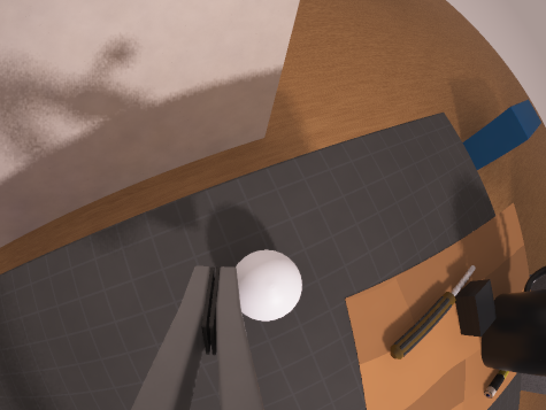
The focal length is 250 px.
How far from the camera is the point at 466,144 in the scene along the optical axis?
1120mm

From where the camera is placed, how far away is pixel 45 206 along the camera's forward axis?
0.560 m

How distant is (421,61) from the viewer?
133.6 centimetres

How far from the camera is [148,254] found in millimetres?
143

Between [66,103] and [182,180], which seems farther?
[182,180]

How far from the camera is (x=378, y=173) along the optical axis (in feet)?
0.633

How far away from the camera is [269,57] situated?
0.517 m

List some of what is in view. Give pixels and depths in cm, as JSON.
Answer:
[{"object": "ball", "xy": [268, 285], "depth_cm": 11.4}, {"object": "screwdriver", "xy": [428, 320], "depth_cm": 15.1}, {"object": "block", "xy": [475, 308], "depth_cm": 15.0}]

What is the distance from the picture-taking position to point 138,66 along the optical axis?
0.368 metres

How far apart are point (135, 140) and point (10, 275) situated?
20.76 inches

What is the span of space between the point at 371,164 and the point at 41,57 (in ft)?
1.613

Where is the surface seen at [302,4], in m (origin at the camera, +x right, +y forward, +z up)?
(0.254, 1.292, 1.351)

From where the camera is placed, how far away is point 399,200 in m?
0.190

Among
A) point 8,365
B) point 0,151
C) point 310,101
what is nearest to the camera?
point 8,365

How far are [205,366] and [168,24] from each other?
18.69 inches

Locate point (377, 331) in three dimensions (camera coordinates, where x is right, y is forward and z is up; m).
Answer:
(0.079, 0.155, -0.090)

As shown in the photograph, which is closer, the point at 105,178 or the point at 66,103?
the point at 66,103

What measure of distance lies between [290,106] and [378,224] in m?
0.889
